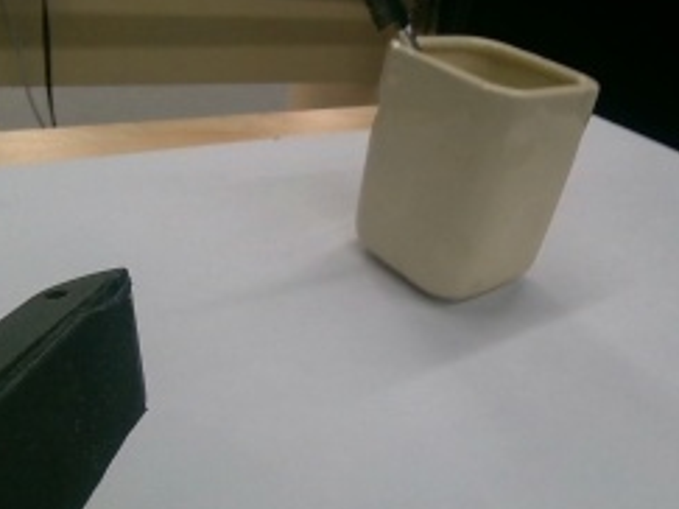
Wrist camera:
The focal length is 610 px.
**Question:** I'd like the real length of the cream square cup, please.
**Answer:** Approximately 136 mm

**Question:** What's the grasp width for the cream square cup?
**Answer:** Approximately 95 mm

